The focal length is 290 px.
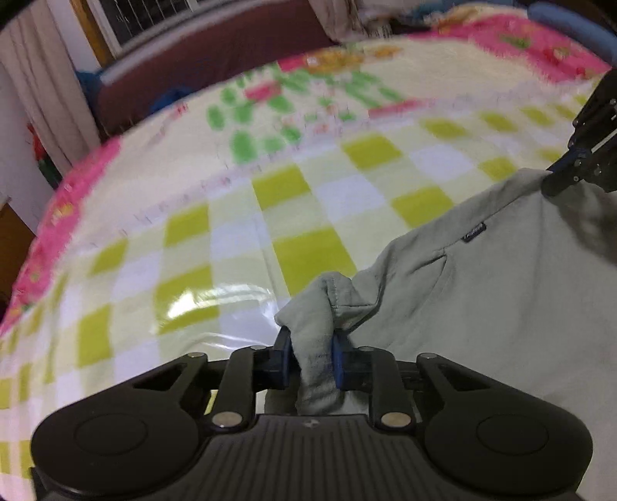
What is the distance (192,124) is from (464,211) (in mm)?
585

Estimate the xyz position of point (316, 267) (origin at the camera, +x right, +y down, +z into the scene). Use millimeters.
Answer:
(5, 0, 219)

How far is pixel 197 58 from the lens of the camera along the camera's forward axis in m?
1.316

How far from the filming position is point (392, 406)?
65 millimetres

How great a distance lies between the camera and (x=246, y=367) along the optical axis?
0.091 m

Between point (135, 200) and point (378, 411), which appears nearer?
point (378, 411)

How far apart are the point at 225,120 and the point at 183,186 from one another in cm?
23.1

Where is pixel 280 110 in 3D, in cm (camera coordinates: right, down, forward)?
(-5.2, -27.5, 44.7)

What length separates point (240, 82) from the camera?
2.261ft

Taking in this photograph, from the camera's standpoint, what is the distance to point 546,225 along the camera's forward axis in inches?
6.31

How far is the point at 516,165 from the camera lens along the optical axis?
23.7 cm

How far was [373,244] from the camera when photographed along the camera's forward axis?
0.221 metres

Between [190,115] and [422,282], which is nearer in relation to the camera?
[422,282]

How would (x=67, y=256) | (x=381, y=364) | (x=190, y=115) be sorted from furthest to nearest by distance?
(x=190, y=115) > (x=67, y=256) > (x=381, y=364)

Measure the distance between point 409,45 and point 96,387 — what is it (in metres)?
0.968

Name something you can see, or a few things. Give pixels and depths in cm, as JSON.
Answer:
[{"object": "dark red headboard", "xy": [216, 66], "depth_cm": 137.4}, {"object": "small dark label", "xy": [473, 232], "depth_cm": 17.6}, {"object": "bedspread", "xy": [239, 239], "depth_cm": 25.4}]

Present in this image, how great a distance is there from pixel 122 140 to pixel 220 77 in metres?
1.030

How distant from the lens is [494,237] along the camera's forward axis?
0.555 ft
